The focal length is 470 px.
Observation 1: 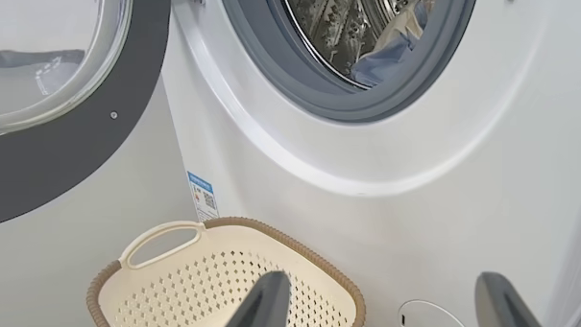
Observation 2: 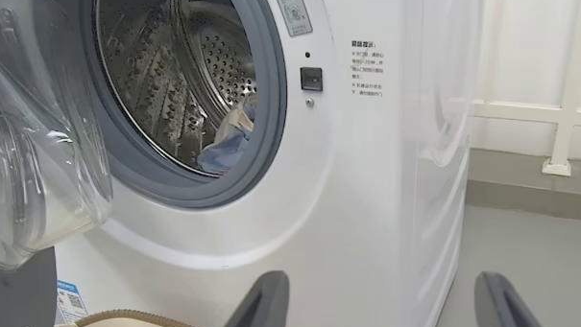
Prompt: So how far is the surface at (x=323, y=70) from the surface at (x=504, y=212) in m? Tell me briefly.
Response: Roughly 0.852 meters.

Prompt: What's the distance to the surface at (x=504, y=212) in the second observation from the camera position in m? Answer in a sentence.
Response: The depth is 1.097 meters.

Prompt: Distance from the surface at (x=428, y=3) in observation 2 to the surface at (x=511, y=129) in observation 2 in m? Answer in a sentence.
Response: My estimate is 0.927 meters.

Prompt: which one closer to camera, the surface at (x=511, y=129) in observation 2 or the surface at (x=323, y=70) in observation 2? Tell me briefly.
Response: Closer: the surface at (x=323, y=70) in observation 2

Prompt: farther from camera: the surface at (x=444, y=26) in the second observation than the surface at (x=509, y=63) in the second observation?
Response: no

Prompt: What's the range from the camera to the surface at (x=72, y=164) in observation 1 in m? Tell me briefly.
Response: 0.565 meters.

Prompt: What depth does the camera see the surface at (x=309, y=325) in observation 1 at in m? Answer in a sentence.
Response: It's 0.577 meters away.

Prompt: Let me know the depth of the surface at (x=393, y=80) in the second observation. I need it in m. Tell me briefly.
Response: About 0.385 meters.

